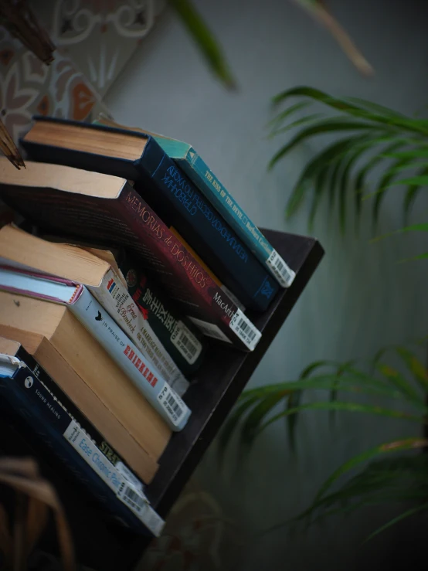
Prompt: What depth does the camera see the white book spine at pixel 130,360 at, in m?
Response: ~0.792 m.

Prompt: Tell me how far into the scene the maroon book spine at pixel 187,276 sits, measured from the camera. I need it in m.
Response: ~0.783 m.

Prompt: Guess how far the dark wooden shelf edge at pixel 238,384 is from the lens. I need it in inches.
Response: ~34.1 in.

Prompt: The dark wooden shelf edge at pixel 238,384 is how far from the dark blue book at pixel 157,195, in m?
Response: ~0.234 m.

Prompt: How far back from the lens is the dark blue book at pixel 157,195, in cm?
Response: ~76.1 cm.

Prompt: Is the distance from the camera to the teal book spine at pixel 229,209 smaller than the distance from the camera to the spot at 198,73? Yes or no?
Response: Yes.

